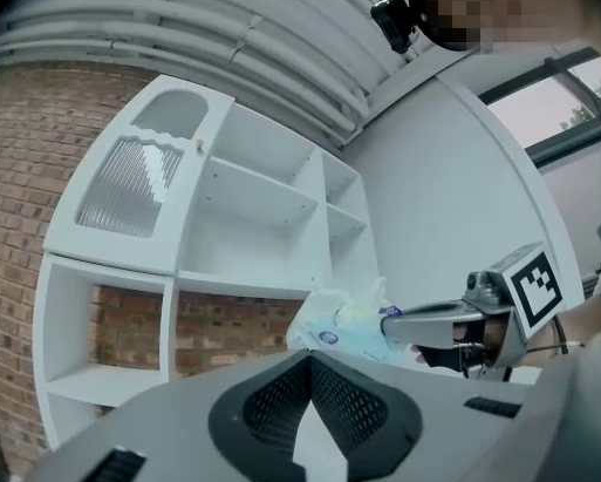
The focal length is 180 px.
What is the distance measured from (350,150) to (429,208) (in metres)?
0.97

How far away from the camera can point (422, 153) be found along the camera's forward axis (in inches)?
37.48

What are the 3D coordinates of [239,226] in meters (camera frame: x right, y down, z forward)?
(-0.239, -0.058, 0.684)

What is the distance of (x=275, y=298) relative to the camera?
27.48 inches

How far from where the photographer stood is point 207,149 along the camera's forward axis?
42.6cm

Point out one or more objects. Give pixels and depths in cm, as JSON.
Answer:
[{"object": "pack", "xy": [341, 325], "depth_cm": 17.8}]

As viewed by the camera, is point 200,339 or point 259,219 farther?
point 259,219

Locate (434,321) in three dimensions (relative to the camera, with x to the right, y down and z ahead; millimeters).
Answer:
(123, 72, 126)

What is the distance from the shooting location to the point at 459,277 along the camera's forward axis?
65.2 cm

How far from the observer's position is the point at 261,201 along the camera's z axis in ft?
2.03

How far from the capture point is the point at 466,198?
2.279 feet

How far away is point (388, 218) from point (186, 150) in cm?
109.7

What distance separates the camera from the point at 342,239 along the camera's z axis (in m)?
0.89

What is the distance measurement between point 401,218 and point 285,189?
79.3 cm

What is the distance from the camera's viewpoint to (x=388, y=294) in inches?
37.14

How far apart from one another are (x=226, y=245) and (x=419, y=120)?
4.821 feet

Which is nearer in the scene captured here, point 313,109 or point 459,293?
point 459,293

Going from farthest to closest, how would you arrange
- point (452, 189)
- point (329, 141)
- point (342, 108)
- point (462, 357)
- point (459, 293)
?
point (329, 141)
point (342, 108)
point (452, 189)
point (459, 293)
point (462, 357)
